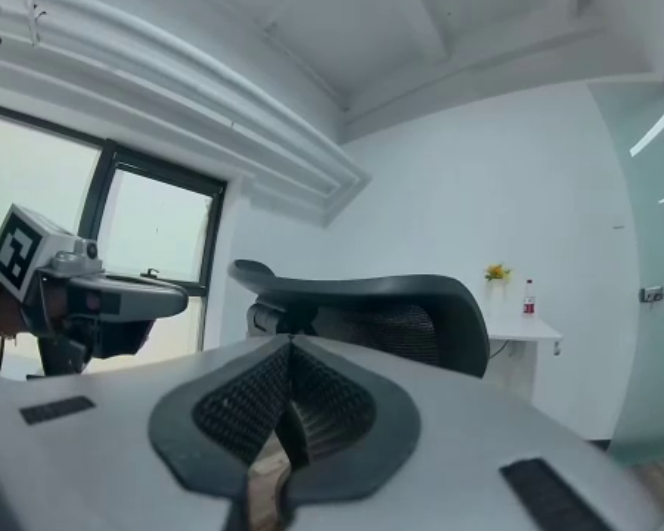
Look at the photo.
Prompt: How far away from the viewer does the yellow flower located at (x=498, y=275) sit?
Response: About 133.6 cm

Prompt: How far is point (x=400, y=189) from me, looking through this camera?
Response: About 185.9 cm

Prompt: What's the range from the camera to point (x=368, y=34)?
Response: About 154.8 cm

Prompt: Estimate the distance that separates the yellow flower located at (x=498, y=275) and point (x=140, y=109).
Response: About 250.3 cm

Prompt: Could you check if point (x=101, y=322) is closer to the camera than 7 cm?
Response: No

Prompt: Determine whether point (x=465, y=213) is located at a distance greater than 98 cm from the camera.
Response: Yes

